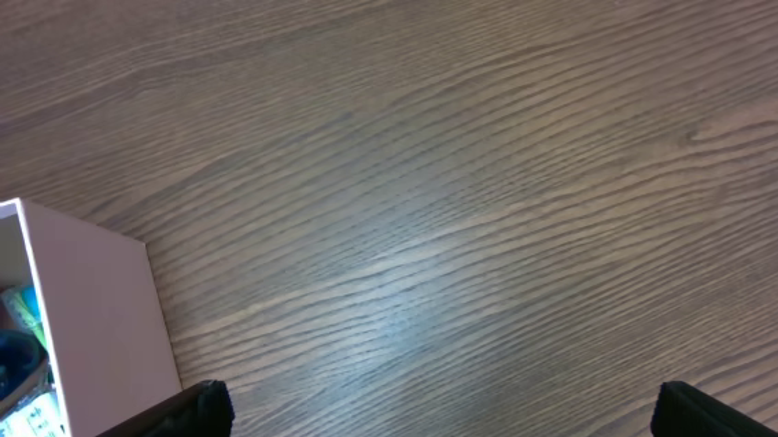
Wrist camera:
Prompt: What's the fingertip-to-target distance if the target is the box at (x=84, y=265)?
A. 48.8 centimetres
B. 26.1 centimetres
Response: B.

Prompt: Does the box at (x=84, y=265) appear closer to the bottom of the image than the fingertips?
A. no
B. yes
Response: A.

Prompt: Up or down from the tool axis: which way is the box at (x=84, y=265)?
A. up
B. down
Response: B.

